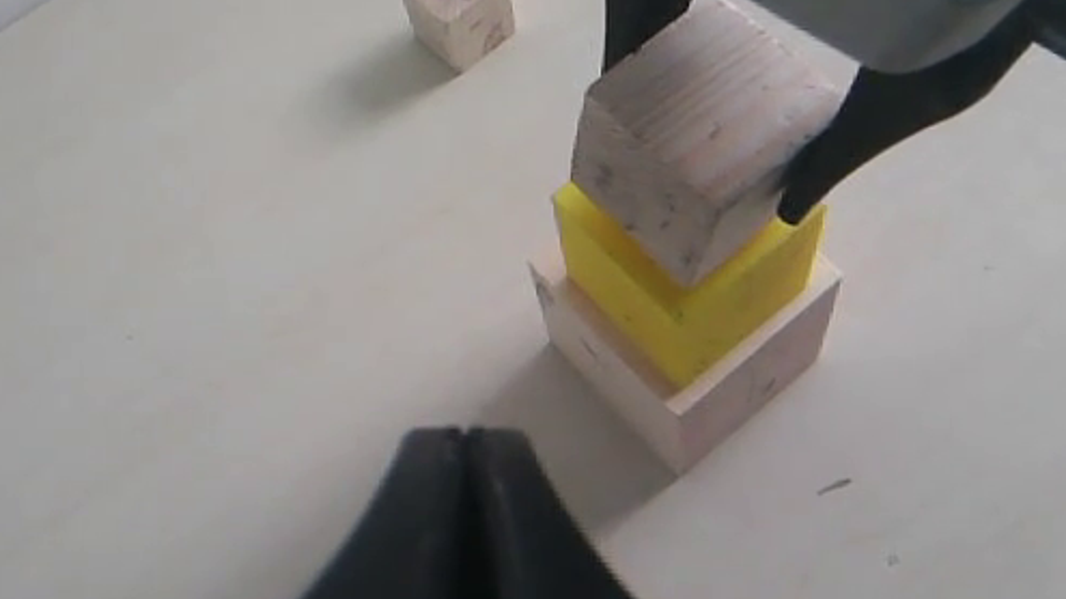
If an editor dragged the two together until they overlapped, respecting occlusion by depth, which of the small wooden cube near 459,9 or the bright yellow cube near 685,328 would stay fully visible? The bright yellow cube.
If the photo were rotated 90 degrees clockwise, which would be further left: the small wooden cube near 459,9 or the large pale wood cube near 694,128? The large pale wood cube.
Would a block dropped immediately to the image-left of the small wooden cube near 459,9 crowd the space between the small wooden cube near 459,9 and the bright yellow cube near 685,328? No.
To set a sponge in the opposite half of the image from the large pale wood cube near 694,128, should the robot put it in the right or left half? Left.
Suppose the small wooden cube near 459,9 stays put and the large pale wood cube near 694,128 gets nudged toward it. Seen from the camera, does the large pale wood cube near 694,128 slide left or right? Left.
